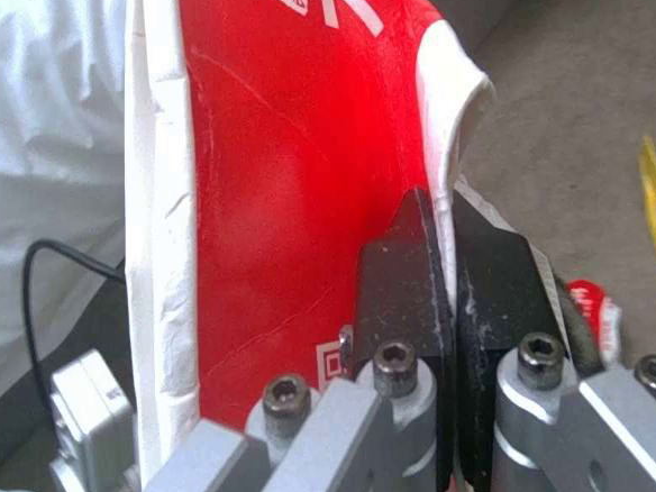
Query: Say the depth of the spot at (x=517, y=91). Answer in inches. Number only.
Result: 39
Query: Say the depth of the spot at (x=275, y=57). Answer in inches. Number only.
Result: 6
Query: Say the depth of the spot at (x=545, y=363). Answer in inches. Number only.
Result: 3
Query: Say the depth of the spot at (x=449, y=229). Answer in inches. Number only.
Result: 5
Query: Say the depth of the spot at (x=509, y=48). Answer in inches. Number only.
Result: 41
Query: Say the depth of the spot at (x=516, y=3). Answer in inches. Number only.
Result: 43
